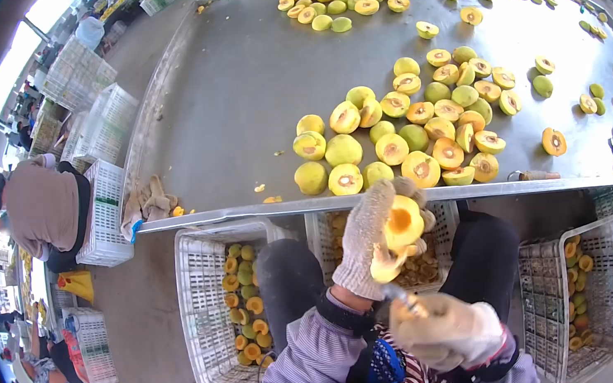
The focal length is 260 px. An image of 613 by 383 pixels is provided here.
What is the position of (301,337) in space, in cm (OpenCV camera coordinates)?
(-1.1, 16.2, 25.2)

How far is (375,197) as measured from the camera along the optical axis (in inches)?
10.19

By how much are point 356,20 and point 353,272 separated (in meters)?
0.692

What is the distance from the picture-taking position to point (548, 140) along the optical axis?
13.75 inches

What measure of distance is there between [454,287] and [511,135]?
356 millimetres

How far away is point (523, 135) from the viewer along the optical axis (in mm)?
401

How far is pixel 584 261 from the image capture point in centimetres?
47.1

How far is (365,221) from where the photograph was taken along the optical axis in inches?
9.89

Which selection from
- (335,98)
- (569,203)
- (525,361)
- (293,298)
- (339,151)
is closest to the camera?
(525,361)

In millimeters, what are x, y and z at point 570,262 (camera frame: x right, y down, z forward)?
(969, 245, 524)

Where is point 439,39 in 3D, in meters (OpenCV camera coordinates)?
(0.324, -0.414, 0.514)

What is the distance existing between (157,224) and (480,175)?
705 mm

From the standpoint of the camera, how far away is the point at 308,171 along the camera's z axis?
1.579 feet

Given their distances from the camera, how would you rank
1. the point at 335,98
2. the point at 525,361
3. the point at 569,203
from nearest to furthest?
the point at 525,361 < the point at 335,98 < the point at 569,203

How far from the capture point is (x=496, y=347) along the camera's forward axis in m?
0.167

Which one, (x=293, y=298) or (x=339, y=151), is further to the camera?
(x=339, y=151)

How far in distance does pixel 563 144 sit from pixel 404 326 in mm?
542

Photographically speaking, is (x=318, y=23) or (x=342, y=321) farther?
(x=318, y=23)

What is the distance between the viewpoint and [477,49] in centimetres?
48.0

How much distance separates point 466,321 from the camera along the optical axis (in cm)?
17.6

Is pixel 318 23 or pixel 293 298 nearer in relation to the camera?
pixel 293 298

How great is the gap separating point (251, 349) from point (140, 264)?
67.5cm

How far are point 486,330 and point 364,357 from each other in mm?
223
